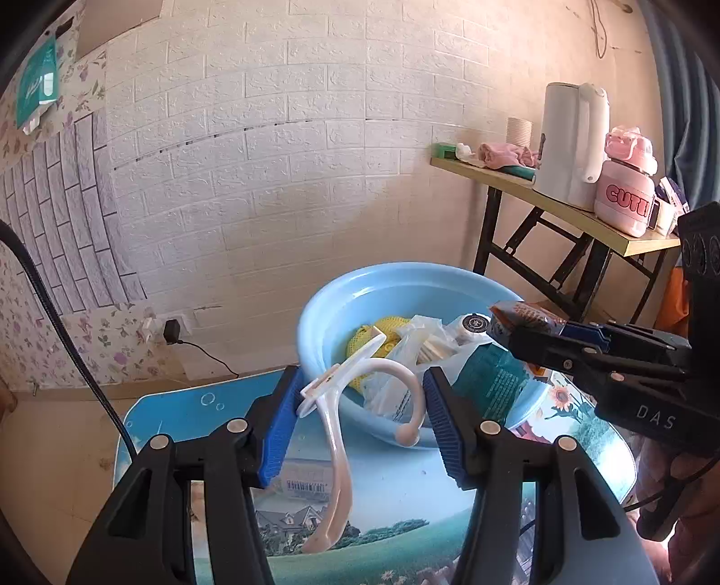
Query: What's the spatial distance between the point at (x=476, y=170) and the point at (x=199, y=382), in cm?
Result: 111.1 centimeters.
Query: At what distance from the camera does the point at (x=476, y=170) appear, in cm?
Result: 54.7 centimeters.
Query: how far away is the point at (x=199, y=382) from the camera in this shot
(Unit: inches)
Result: 34.5 inches.
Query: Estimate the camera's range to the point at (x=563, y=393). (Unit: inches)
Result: 10.8 inches.
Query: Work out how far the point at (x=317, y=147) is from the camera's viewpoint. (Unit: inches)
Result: 24.1 inches.
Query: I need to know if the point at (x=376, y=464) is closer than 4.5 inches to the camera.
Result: Nope.
